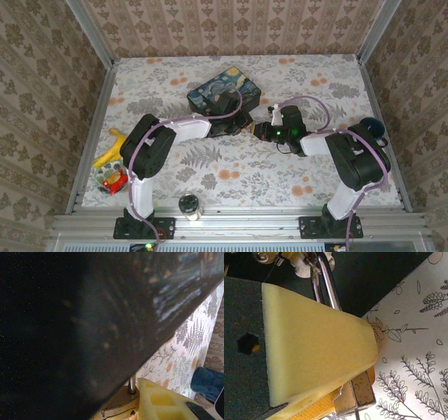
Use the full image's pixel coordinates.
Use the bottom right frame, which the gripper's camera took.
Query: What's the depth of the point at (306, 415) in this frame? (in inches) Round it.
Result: 4 in, roughly.
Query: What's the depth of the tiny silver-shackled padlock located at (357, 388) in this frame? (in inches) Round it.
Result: 4 in, roughly.
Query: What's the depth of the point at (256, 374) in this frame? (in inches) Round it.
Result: 3 in, roughly.
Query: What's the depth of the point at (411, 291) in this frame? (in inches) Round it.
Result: 6 in, roughly.
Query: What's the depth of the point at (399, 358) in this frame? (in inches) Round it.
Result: 6 in, roughly.
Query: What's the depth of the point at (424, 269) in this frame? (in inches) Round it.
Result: 6 in, roughly.
